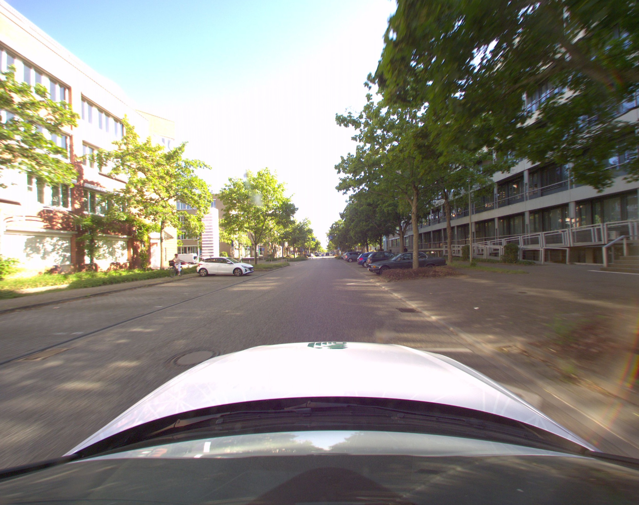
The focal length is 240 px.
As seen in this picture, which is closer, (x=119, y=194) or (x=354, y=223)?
(x=119, y=194)

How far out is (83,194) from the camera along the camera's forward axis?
1736 centimetres

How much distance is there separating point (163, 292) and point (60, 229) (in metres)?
12.1

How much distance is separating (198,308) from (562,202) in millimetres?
24276

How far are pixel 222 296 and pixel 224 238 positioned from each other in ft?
120

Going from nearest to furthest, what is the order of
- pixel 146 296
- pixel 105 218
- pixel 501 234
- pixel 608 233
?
pixel 146 296 < pixel 608 233 < pixel 105 218 < pixel 501 234

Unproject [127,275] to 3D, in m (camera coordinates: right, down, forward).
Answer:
(-13.17, 1.58, 15.98)

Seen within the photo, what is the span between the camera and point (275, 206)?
913 inches

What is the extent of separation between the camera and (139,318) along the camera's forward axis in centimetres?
627

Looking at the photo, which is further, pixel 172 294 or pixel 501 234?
pixel 501 234

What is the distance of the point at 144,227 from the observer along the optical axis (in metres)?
21.3

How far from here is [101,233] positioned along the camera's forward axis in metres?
18.8

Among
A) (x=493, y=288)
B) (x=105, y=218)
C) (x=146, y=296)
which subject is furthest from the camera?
(x=105, y=218)

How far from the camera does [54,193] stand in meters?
16.1

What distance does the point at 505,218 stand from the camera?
24795 millimetres

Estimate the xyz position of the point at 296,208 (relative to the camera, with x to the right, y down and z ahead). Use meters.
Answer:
(-2.74, -4.21, 24.24)

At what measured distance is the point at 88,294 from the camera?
965 centimetres

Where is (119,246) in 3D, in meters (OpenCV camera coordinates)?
(-17.58, -0.36, 20.54)

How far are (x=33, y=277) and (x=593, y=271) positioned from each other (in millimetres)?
29835

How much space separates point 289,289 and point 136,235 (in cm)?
1900

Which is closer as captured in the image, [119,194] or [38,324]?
[38,324]

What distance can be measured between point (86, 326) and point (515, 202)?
1220 inches

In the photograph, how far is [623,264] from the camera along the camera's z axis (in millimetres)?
10782
